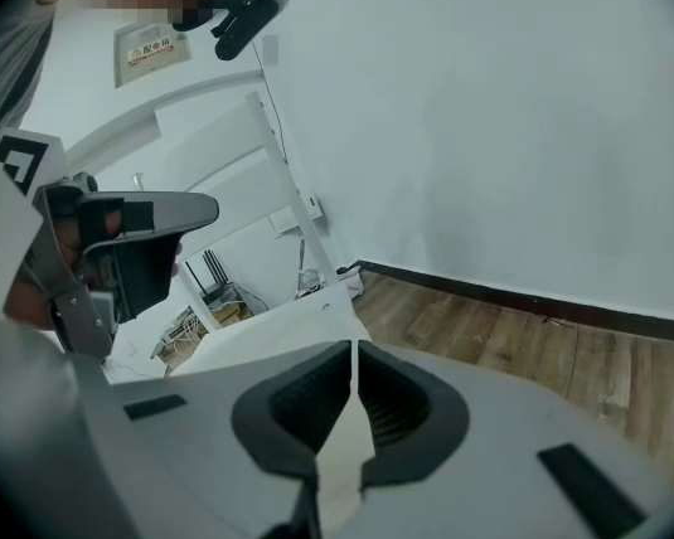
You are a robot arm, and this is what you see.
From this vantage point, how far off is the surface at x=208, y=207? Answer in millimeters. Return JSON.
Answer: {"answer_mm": 130}
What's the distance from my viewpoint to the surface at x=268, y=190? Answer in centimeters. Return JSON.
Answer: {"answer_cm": 32.9}
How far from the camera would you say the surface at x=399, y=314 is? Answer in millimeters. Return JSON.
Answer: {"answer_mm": 813}
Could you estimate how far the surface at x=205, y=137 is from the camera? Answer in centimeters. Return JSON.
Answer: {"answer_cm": 28.2}
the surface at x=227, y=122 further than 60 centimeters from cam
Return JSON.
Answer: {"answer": false}
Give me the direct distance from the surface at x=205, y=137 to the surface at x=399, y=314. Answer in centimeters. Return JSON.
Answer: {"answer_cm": 87.5}
